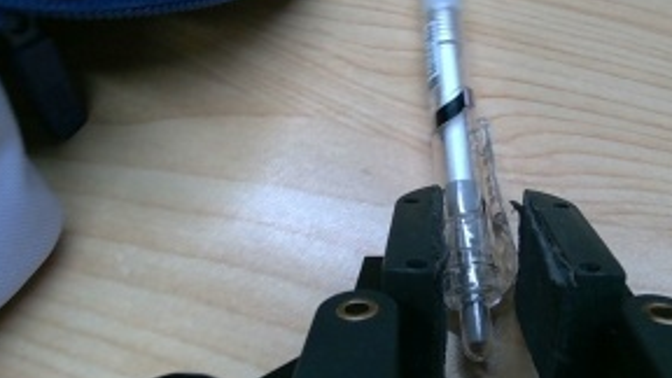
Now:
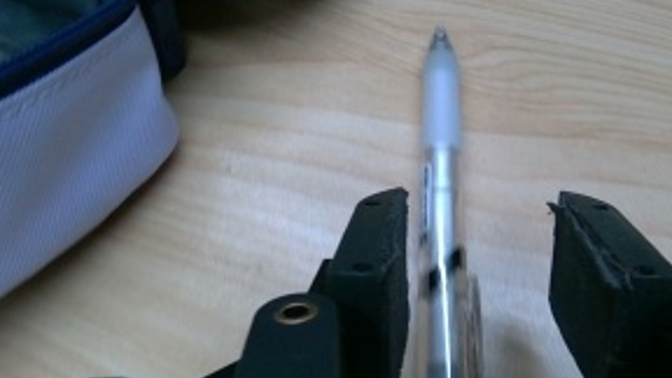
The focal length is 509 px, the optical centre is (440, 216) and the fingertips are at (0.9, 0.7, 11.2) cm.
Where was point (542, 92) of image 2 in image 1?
[543, 158]
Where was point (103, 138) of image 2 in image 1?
out of view
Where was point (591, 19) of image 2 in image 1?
[604, 57]
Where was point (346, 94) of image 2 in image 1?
[295, 162]
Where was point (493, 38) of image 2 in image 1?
[482, 82]
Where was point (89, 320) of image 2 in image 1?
out of view
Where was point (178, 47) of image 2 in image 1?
[74, 99]
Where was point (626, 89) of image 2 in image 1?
[649, 154]
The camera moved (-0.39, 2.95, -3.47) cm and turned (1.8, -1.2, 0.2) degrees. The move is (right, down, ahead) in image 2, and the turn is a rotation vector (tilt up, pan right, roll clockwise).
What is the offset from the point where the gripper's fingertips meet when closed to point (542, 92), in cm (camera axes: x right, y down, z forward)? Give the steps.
Match in image 1: (543, 158)
Lens distortion: small
Without the rotation = (543, 158) rotated by (-1.8, 1.2, -0.2) degrees = (554, 174)
Parallax in y = 174 - 92 = 82 px
Pixels from centre = 174 - 216 = -42 px
Depth = (focal length * move down - pixels from centre * move ahead) / parallax = (509 * 2.95 - (-42) * (-3.47)) / 82 = (1501.55 - 145.74) / 82 = 1355.81 / 82 = 16.5 cm
Right of the camera = (x - centre x) * depth / focal length = (542 - 440) * 16.5 / 509 = 3.3 cm
Down from the camera = (y - centre y) * depth / focal length = (92 - 216) * 16.5 / 509 = -4.0 cm
Offset = (right, down, depth) - fingertips = (3.3, -4.0, 16.5) - (0.9, 0.7, 11.2) = (2.4, -4.7, 5.3) cm
Is that point where the fingertips would close? no
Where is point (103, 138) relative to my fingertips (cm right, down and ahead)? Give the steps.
Match in image 1: out of view, so can't triangulate
Depth by eye ~ 11.8 cm
Right of the camera = (x - centre x) * depth / focal length = (103 - 440) * 11.8 / 509 = -7.8 cm
Down from the camera = (y - centre y) * depth / focal length = (138 - 216) * 11.8 / 509 = -1.8 cm
Offset = (right, down, depth) - fingertips = (-7.8, -1.8, 11.8) - (0.9, 0.7, 11.2) = (-8.7, -2.5, 0.6) cm
Is that point where the fingertips would close? no
